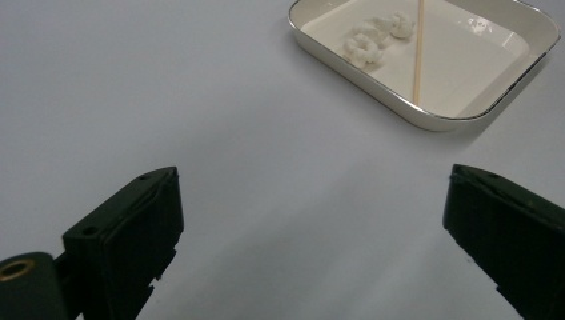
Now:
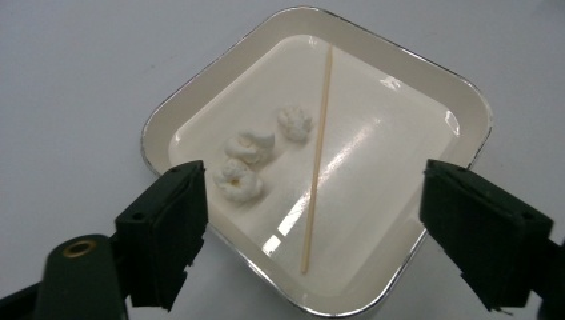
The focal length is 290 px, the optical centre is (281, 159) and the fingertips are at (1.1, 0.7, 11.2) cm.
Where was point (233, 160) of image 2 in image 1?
[362, 34]
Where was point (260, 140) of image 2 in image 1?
[383, 23]
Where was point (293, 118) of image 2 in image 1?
[405, 17]
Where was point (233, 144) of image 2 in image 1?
[362, 24]
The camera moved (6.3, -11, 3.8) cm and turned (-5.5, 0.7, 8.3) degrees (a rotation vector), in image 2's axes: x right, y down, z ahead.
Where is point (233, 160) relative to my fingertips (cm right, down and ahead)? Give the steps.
Same point in image 1: (362, 34)
Lens distortion: small
Without the rotation = (362, 34) rotated by (5.5, -0.7, -8.3) degrees = (340, -11)
Disparity in y = -11 - 160 = -171 px
Pixels from centre = -11 - 159 = -170 px
Depth = (focal length * move down - pixels from centre * move ahead) / disparity = (290 * (-11) - (-170) * 3.8) / (-171) = (-3190 - (-646)) / (-171) = -2544 / (-171) = 14.9 cm
Right of the camera = (x - centre x) * depth / focal length = (233 - 281) * 14.9 / 290 = -2.5 cm
Down from the camera = (y - centre y) * depth / focal length = (160 - 159) * 14.9 / 290 = 0.1 cm
Offset = (right, down, depth) - fingertips = (-2.5, 0.1, 14.9) - (1.1, 0.7, 11.2) = (-3.6, -0.6, 3.7) cm
Between the fingers? no
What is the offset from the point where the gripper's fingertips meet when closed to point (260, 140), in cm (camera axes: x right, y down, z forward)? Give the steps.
Same point in image 1: (383, 23)
Lens distortion: small
Without the rotation = (383, 23) rotated by (5.5, -0.7, -8.3) degrees = (361, -26)
Disparity in y = -26 - 140 = -166 px
Pixels from centre = -26 - 159 = -185 px
Depth = (focal length * move down - pixels from centre * move ahead) / disparity = (290 * (-11) - (-185) * 3.8) / (-166) = (-3190 - (-703)) / (-166) = -2487 / (-166) = 15.0 cm
Right of the camera = (x - centre x) * depth / focal length = (260 - 281) * 15.0 / 290 = -1.1 cm
Down from the camera = (y - centre y) * depth / focal length = (140 - 159) * 15.0 / 290 = -1.0 cm
Offset = (right, down, depth) - fingertips = (-1.1, -1.0, 15.0) - (1.1, 0.7, 11.2) = (-2.2, -1.7, 3.8) cm
Between the fingers? no
